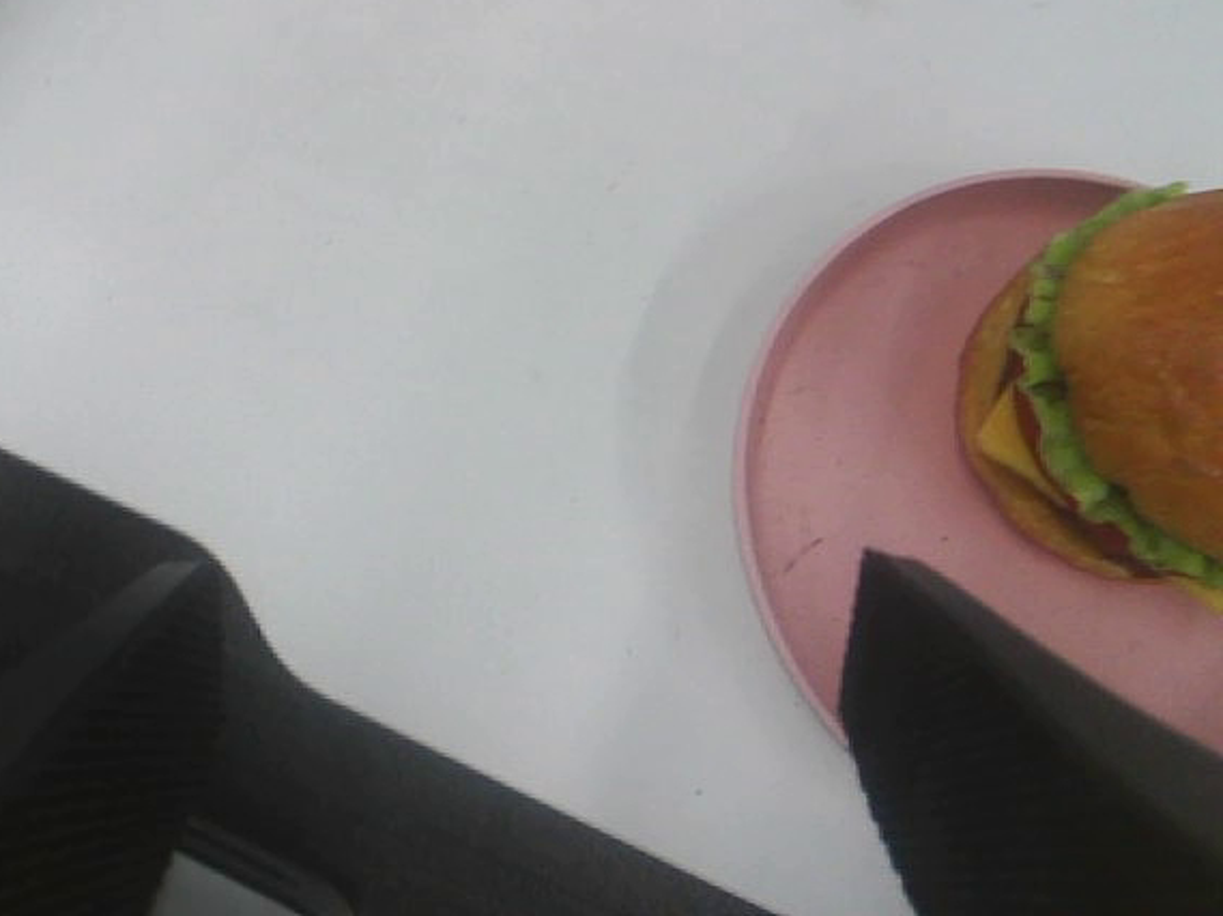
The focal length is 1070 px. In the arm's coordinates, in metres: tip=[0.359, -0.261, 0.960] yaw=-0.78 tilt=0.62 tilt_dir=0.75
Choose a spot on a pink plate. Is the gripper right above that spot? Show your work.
Pink plate: pixel (847, 452)
Spot straight below the gripper: (499, 638)
Error right in the image ≈ 0.113 m
Error up in the image ≈ 0.059 m
Image right, in the arm's axes = (cos(yaw), sin(yaw)) = (cos(-0.78), sin(-0.78)) = (0.711, -0.703)
Image up, in the arm's axes = (-sin(yaw), cos(yaw)) = (0.703, 0.711)
Move = error right × image right + error up × image up = 0.113 × (0.711, -0.703) + 0.059 × (0.703, 0.711) = (0.122, -0.037) m
New position = tip + move = (0.359, -0.261) + (0.122, -0.037) = (0.481, -0.298) m
Length of the move = √(0.122² + (-0.037)²) = 0.127 m
Lined up (within 0.02 m)? 0.127 ≥ 0.02, so no
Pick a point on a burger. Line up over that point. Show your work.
Burger: pixel (1090, 362)
Spot straight below the gripper: (499, 638)
Error right in the image ≈ 0.155 m
Error up in the image ≈ 0.071 m
Image right, in the arm's axes = (cos(yaw), sin(yaw)) = (cos(-0.78), sin(-0.78)) = (0.711, -0.703)
Image up, in the arm's axes = (-sin(yaw), cos(yaw)) = (0.703, 0.711)
Move = error right × image right + error up × image up = 0.155 × (0.711, -0.703) + 0.071 × (0.703, 0.711) = (0.160, -0.058) m
New position = tip + move = (0.359, -0.261) + (0.160, -0.058) = (0.519, -0.319) m
Length of the move = √(0.160² + (-0.058)²) = 0.170 m
Lined up before the move (within 0.02 m)? 0.170 ≥ 0.02, so no
